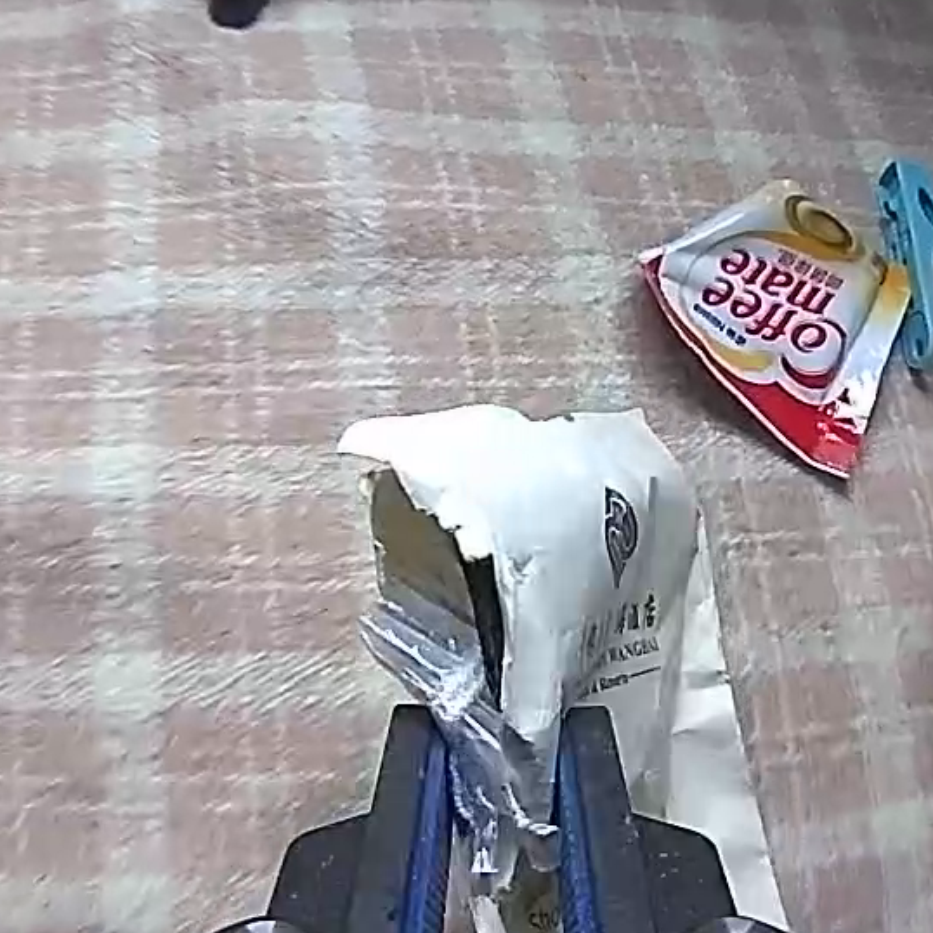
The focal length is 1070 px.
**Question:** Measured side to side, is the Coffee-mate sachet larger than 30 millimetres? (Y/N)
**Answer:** Y

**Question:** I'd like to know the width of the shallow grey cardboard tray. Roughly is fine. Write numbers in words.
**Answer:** not in view

